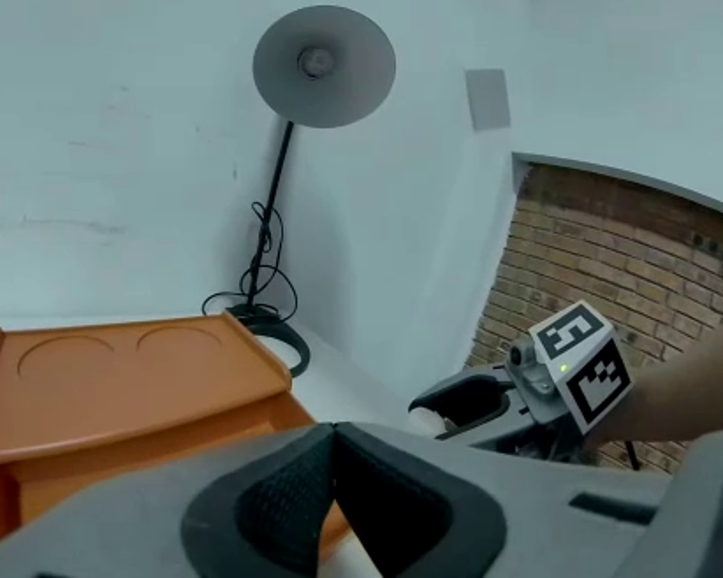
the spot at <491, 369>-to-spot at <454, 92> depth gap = 522mm
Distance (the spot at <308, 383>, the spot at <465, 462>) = 308mm
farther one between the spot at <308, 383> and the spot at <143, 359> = the spot at <308, 383>
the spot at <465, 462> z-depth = 66mm
